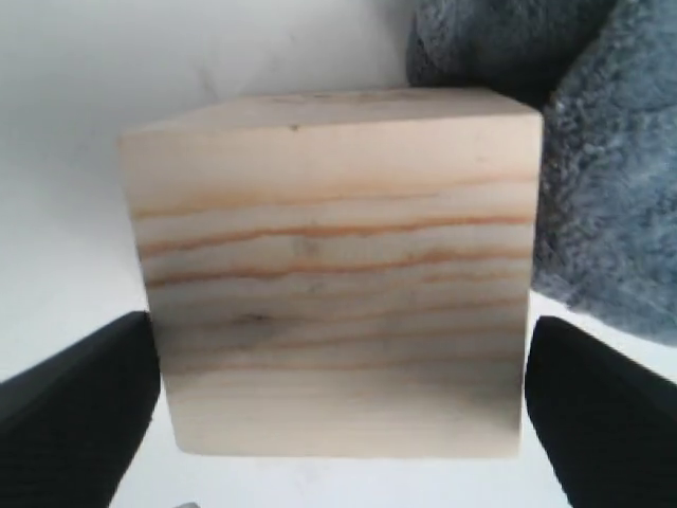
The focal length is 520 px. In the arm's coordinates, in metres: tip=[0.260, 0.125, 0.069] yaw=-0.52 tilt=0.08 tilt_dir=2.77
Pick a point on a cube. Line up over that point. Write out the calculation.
Cube: pixel (339, 265)
Going straight down, the gripper lands at: (344, 378)
Offset right in the image: about -0.002 m
Offset up in the image: about 0.031 m
Image right, in the arm's axes = (cos(yaw), sin(yaw)) = (cos(-0.52), sin(-0.52)) = (0.868, -0.497)
Image up, in the arm's axes = (-sin(yaw), cos(yaw)) = (0.497, 0.868)
Move = offset right * image right + offset up * image up = -0.002 * (0.868, -0.497) + 0.031 * (0.497, 0.868) = (0.014, 0.028) m
New position = tip + move = (0.260, 0.125) + (0.014, 0.028) = (0.274, 0.153) m
Distance to move = sqrt(0.014^2 + 0.028^2) = 0.031 m
Lined up before the move (within 0.02 m)? 0.031 >= 0.02, so no
